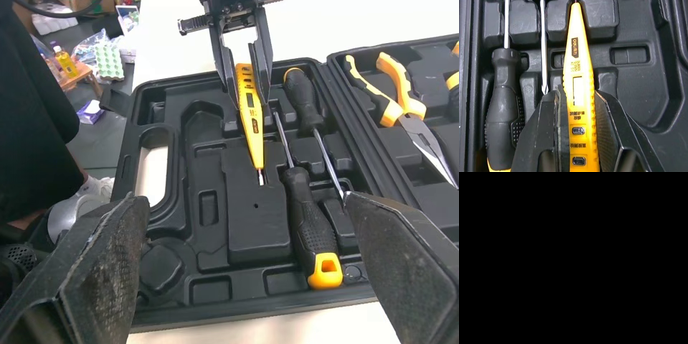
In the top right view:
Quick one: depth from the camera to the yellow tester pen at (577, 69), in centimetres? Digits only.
10.0
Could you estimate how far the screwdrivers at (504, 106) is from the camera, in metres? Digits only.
0.103
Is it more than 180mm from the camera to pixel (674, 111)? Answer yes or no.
no
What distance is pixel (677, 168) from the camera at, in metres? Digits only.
0.094
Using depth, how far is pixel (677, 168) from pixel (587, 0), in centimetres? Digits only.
12.0
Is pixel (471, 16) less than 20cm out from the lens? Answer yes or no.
yes
